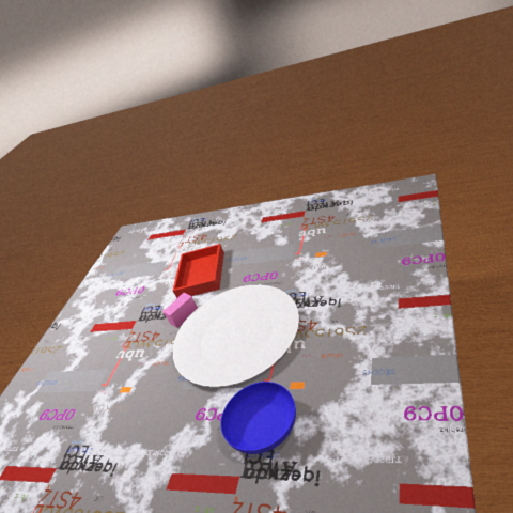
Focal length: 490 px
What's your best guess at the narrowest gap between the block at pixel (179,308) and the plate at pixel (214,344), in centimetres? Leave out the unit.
1.3
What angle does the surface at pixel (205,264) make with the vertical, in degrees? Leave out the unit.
90
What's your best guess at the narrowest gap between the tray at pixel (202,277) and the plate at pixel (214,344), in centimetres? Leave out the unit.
3.5
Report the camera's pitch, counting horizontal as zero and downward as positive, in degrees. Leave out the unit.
34
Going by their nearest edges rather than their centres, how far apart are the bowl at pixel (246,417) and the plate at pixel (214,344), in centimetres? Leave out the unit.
3.4
